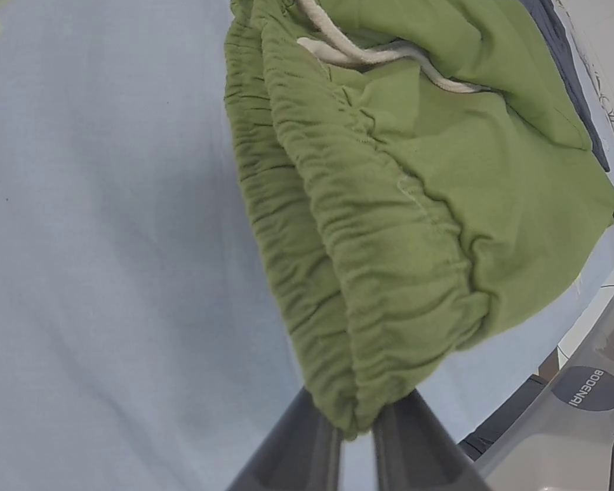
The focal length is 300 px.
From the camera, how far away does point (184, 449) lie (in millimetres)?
103

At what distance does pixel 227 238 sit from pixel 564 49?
2.655 ft

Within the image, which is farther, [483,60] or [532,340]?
[532,340]

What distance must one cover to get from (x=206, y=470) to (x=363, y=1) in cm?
21.5

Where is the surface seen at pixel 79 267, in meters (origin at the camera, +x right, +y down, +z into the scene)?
(-0.082, 0.009, 0.098)

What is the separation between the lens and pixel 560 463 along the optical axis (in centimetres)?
14.8

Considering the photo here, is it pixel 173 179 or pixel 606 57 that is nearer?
pixel 173 179

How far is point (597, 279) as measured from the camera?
1.013 feet

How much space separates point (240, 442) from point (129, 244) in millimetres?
86

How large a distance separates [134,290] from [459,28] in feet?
0.69

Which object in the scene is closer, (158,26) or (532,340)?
(158,26)

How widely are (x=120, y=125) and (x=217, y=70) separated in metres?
0.05

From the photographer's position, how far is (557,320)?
0.763ft

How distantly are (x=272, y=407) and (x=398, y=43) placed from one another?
18.7cm

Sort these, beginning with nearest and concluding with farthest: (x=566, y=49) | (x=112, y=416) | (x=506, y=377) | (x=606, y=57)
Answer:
(x=112, y=416) < (x=506, y=377) < (x=566, y=49) < (x=606, y=57)

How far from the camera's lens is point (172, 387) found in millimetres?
105

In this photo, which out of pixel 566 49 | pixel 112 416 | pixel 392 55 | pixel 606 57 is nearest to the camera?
pixel 112 416

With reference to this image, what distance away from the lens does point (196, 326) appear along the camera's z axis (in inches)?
4.43

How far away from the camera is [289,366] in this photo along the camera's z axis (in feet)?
0.41

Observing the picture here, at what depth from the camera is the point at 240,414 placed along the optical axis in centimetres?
11.3

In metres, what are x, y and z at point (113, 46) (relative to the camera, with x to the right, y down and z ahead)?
(-0.091, -0.085, 0.109)

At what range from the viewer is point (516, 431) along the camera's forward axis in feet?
0.62

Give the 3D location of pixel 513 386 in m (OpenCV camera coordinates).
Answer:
(0.152, 0.112, 0.189)
